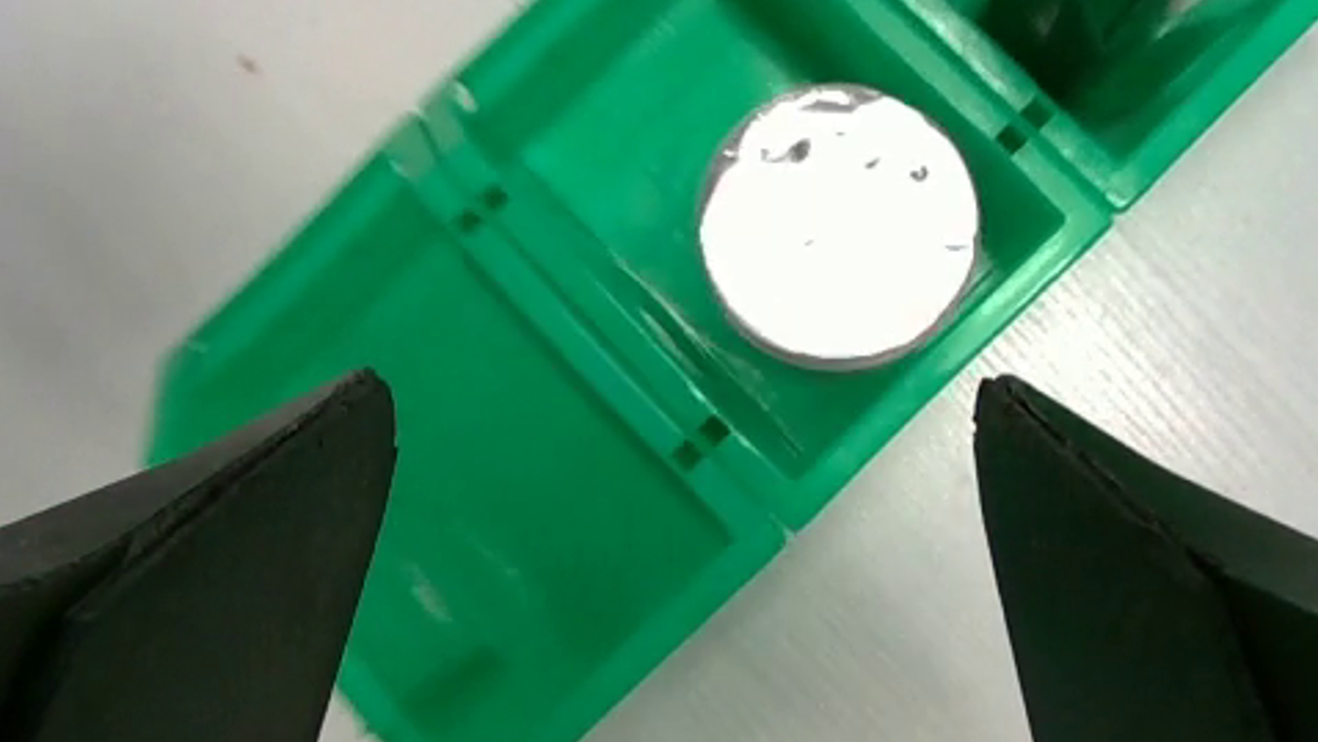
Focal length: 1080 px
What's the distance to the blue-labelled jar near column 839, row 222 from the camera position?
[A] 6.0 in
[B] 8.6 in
[B] 8.6 in
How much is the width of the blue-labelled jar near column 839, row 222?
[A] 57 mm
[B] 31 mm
[A] 57 mm
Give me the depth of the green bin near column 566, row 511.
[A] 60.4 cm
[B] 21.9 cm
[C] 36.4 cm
[C] 36.4 cm
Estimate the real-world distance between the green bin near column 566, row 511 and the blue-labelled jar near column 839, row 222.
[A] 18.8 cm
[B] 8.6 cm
[A] 18.8 cm
